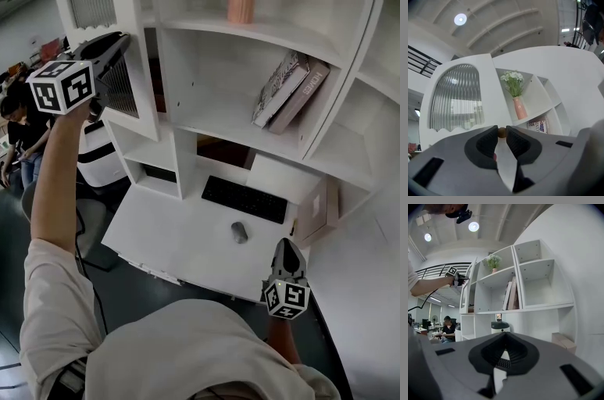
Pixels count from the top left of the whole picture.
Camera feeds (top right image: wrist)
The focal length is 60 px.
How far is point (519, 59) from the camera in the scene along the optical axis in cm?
109.7

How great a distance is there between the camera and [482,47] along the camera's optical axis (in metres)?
3.006

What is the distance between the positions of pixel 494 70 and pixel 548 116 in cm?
48.2

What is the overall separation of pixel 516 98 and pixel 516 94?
2.8 cm

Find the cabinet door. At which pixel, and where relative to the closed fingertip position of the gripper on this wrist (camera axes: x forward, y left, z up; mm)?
[456, 97], offset (27, 146, 51)

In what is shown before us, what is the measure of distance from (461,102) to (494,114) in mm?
105

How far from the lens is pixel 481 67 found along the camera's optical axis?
161 mm

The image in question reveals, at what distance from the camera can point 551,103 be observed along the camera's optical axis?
380 mm

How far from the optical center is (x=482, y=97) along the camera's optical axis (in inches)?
5.25

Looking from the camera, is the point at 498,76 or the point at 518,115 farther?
the point at 498,76

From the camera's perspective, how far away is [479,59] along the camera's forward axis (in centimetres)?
17.5

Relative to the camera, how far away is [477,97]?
14.3cm

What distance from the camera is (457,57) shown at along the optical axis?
201.6 cm

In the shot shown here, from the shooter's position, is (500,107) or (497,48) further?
(497,48)

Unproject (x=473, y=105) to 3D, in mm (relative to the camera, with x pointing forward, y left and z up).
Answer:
(138, 84, -19)

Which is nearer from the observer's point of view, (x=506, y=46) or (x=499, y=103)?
(x=499, y=103)

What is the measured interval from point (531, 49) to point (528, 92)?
1.275m

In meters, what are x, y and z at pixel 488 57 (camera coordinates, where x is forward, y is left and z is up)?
(0.184, 0.065, 0.153)
